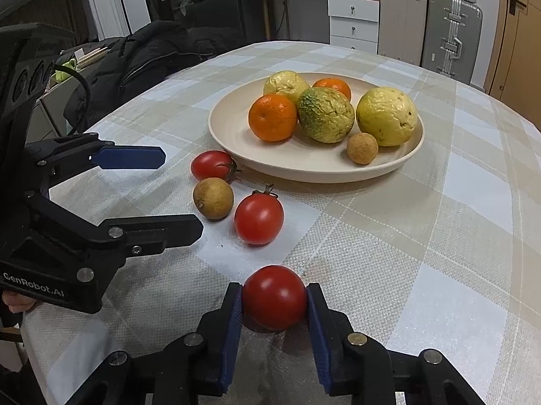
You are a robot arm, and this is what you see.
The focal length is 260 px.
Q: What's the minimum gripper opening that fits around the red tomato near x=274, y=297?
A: Approx. 1.2 in.
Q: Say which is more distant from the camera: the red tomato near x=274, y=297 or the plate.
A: The plate.
